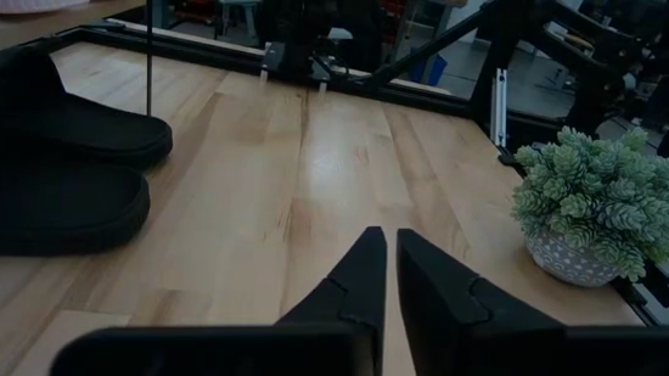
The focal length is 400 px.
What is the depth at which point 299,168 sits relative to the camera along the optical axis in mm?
469

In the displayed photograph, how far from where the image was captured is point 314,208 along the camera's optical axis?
40.1 cm

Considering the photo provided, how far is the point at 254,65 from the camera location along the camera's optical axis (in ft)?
2.452

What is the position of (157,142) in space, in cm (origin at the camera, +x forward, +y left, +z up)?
(40.1, 17.7, 4.5)

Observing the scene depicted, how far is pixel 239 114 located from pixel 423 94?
42.6cm

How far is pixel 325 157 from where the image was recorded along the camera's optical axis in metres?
0.511

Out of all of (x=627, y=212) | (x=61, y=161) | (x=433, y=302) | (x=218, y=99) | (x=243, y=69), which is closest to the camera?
(x=433, y=302)

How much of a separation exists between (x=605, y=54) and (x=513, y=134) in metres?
0.229

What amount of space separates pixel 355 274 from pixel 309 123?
0.536 m

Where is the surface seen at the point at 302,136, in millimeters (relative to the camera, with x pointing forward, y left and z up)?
(552, 44, 71)

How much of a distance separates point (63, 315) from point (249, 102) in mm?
429

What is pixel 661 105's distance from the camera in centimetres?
68.4

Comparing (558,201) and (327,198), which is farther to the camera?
(327,198)

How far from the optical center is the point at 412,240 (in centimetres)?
9.7

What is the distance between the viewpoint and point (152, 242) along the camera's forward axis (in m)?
0.314

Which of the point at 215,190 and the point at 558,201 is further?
the point at 215,190

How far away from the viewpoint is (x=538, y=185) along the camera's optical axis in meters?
0.343

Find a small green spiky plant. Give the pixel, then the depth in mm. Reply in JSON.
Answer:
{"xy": [601, 207], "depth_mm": 322}
